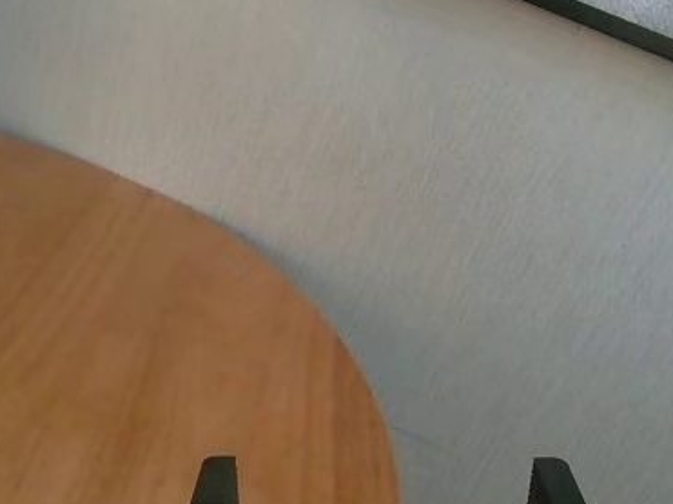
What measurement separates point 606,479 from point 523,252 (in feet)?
0.70

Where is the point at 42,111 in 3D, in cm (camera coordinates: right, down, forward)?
(-24.4, -11.6, 59.8)

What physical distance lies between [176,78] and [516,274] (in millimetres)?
300

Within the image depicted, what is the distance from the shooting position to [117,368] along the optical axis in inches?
15.13

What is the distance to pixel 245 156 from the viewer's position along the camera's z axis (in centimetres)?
56.7

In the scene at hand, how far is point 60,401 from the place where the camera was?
0.35 metres

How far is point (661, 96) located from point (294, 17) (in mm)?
256

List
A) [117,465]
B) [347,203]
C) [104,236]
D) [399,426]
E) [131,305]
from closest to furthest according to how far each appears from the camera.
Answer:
[117,465]
[131,305]
[104,236]
[347,203]
[399,426]

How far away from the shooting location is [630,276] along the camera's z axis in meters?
0.52

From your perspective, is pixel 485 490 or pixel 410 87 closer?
pixel 410 87

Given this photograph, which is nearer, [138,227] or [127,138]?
[138,227]

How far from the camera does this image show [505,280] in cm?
54.6

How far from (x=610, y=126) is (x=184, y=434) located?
1.127ft

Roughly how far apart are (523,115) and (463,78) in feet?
0.16

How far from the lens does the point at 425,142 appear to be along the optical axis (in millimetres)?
527

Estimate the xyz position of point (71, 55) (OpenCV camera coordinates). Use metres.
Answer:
(-0.210, -0.156, 0.574)

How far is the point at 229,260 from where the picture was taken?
1.752 ft

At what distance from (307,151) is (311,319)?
0.444 feet

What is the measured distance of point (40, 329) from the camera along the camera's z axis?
0.39 meters

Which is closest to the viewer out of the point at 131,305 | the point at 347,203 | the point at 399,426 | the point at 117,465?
the point at 117,465

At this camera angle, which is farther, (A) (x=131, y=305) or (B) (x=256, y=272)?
(B) (x=256, y=272)

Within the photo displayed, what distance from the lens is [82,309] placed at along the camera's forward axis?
1.385 ft

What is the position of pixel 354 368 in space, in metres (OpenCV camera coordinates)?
(0.012, 0.076, 0.461)
